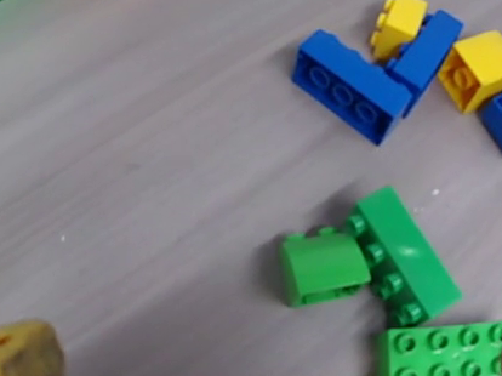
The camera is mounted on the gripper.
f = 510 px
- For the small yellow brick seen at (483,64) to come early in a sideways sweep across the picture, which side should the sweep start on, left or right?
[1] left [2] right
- 2
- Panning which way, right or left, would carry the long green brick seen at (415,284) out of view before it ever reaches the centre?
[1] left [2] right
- 1
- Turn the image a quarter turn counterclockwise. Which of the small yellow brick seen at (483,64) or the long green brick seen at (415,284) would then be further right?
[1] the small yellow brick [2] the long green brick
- 2
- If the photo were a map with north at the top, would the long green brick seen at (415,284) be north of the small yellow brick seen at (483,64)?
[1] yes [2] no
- 2
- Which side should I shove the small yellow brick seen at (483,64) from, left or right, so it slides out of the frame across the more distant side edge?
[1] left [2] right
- 2
